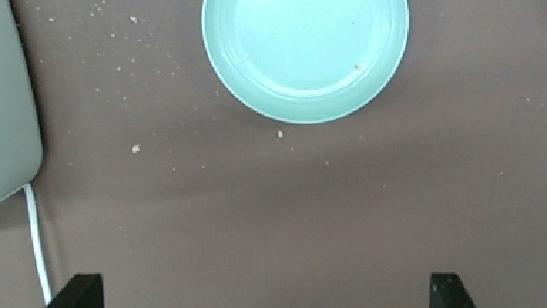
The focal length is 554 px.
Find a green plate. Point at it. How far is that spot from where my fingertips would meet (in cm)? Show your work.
Where the fingertips would meet: pixel (268, 285), depth ≈ 16.4 cm
Green plate: pixel (307, 19), depth ≈ 54.7 cm
Forward = object depth − fingertip depth = 54.7 − 16.4 = 38.3 cm
Right of the fingertips ≈ 1.4 cm
Down from the fingertips ≈ -11.8 cm
Distance = √(forward² + right² + down²) = √(38.3² + 1.4² + (-11.8)²) = 40.1 cm
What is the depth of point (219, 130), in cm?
57.1
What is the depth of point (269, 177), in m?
0.581
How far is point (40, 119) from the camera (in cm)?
56.6
